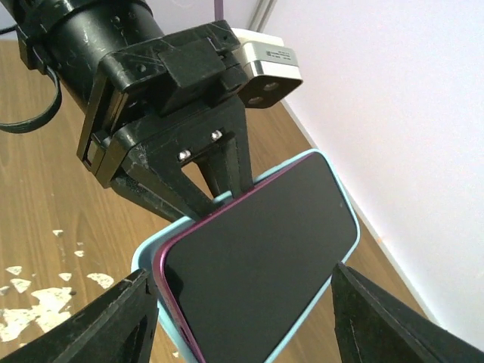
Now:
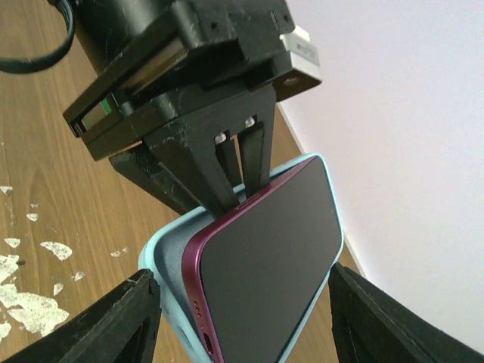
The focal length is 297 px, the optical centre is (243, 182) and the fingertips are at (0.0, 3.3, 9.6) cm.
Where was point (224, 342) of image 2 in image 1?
[201, 339]
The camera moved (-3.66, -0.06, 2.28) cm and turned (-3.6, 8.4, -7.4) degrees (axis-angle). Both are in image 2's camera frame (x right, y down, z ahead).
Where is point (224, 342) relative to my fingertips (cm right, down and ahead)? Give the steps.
In image 1: (201, 339)
Lens distortion: small
With the camera's turn undone = (201, 339) rotated by (3.6, -8.4, 7.4) degrees = (138, 312)
Disparity in x = 138 - 224 = -86 px
Pixels from centre = 138 - 243 = -105 px
Depth = (focal length * move right - pixels from centre * move ahead) / disparity = (297 * (-3.66) - (-105) * 2.28) / (-86) = (-1087.02 - (-239.4)) / (-86) = -847.62 / (-86) = 9.9 cm
Right of the camera = (x - centre x) * depth / focal length = (224 - 243) * 9.9 / 297 = -0.6 cm
Down from the camera = (y - centre y) * depth / focal length = (342 - 182) * 9.9 / 297 = 5.3 cm
From the fingertips = (right, down, depth) - fingertips = (-0.6, 5.3, 9.9) - (0.0, 3.3, 9.6) = (-0.6, 2.0, 0.3) cm
Between the fingers? no
